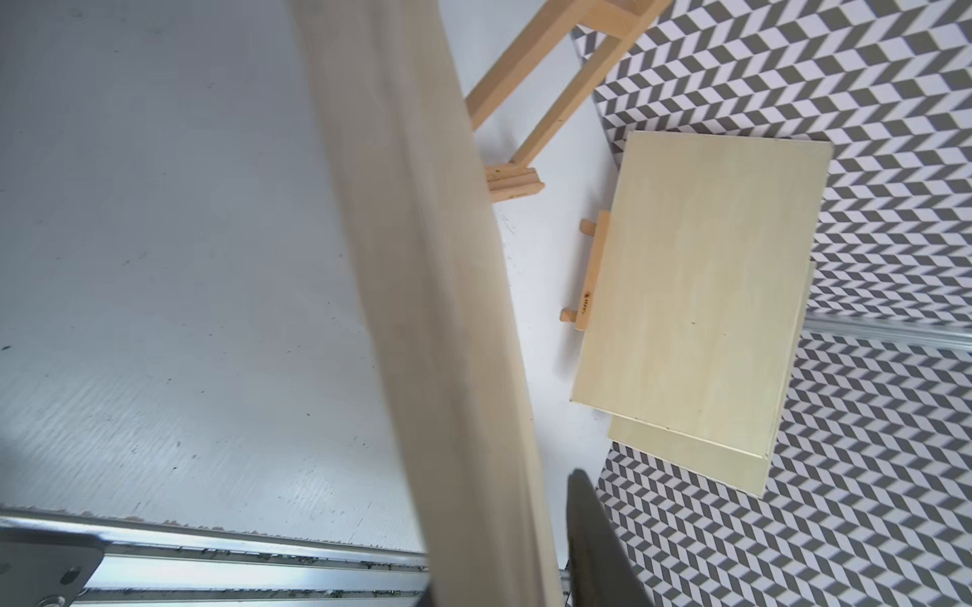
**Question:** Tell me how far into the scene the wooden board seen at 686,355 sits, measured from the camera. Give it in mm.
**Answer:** 532 millimetres

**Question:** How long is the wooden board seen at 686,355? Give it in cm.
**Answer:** 45.4 centimetres

